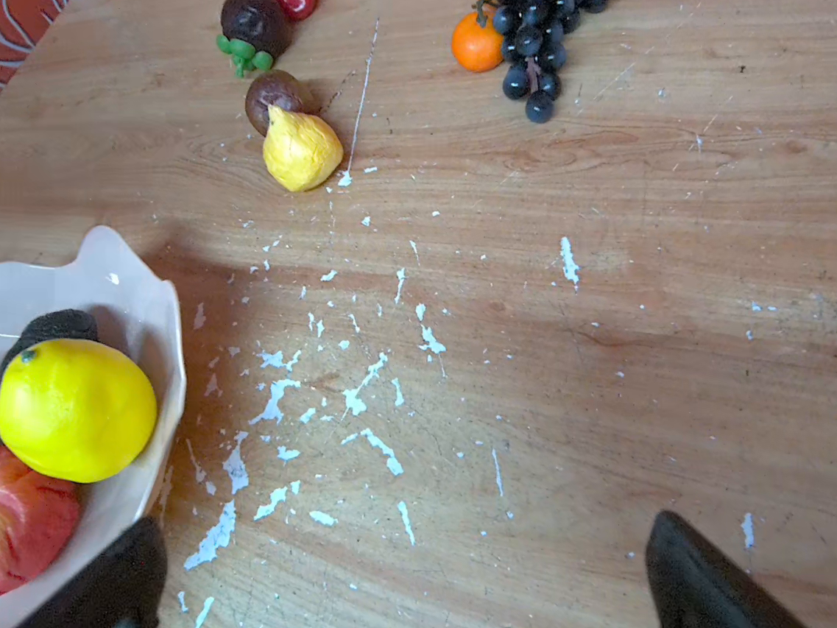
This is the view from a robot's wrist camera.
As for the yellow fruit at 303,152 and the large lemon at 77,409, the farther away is the yellow fruit.
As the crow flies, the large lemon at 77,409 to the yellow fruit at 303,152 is 19.4 centimetres.
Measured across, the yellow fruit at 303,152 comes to 5.4 centimetres.
